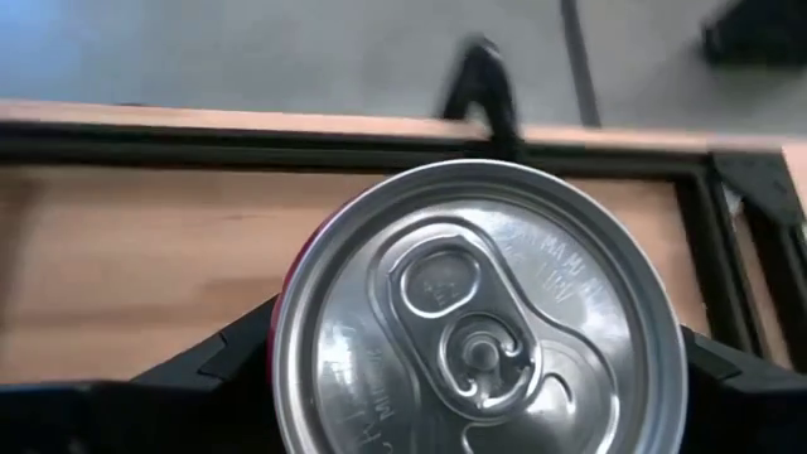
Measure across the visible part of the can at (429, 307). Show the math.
Physical size ~ 6.4 cm
Opposite edges: (280, 307), (670, 307)
Size in pixels = 670 - 280 = 390 px
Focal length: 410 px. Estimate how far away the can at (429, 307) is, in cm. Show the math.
Depth = focal length * physical size / size in pixels = 410 * 6.4 / 390 = 6.7 cm
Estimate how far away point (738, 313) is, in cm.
26.0
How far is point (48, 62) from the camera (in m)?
1.164
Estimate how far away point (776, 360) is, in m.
0.268
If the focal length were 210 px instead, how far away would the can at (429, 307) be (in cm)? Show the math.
Depth = focal length * physical size / size in pixels = 210 * 6.4 / 390 = 3.4 cm
